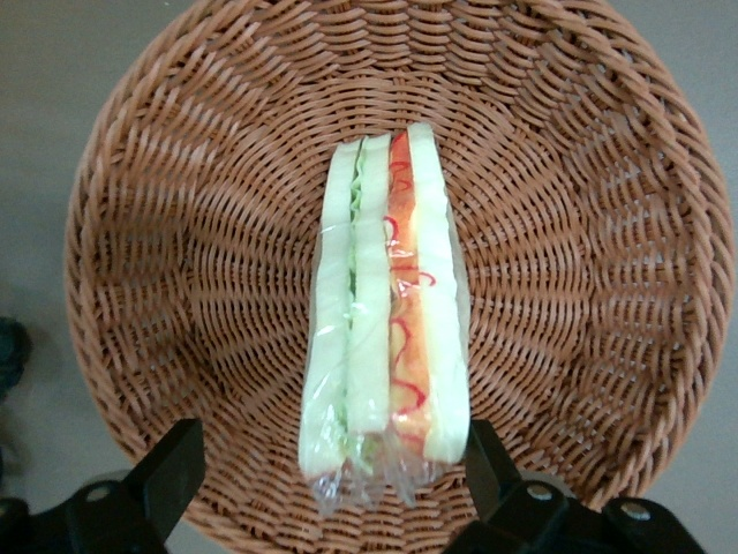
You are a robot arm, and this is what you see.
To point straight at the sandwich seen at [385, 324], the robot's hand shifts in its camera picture up.
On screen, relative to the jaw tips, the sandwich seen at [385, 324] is higher.
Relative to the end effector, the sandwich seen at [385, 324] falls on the right.
